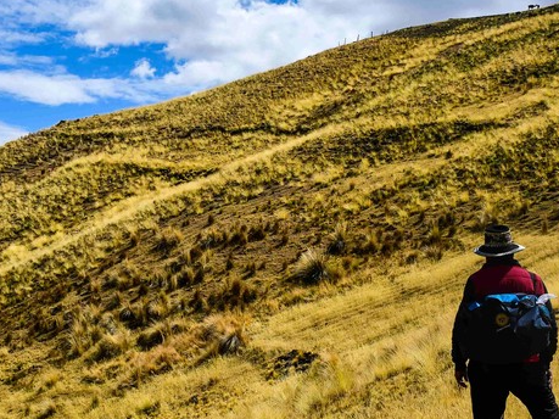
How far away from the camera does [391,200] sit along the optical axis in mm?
22239

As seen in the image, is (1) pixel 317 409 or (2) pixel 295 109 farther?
(2) pixel 295 109

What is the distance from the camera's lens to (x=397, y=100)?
3899 cm

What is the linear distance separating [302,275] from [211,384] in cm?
609

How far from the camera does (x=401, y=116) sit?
34.7m

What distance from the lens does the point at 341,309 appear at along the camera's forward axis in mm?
15854

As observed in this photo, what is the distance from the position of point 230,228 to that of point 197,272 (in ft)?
11.3

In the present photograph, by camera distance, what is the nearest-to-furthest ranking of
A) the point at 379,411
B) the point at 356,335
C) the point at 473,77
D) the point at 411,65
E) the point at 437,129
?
the point at 379,411, the point at 356,335, the point at 437,129, the point at 473,77, the point at 411,65

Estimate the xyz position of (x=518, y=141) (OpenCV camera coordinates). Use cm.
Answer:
(975, -281, 2393)

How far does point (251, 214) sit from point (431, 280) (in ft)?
35.7

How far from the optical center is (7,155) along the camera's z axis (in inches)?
1844

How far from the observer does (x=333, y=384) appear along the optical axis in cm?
1105

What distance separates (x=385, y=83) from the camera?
45.7 m

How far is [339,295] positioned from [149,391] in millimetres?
6097

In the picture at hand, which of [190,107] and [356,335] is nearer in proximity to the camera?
[356,335]

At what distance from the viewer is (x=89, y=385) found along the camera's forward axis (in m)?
15.5

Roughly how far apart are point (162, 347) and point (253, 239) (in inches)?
276

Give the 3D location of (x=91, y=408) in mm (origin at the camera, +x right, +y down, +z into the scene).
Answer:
(-4770, 5026, 14250)

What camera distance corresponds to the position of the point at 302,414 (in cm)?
1029

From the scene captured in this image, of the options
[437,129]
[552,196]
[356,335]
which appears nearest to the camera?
[356,335]

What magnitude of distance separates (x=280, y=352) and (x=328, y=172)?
50.0 ft

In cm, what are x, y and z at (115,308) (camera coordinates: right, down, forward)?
(-592, 354, 2008)
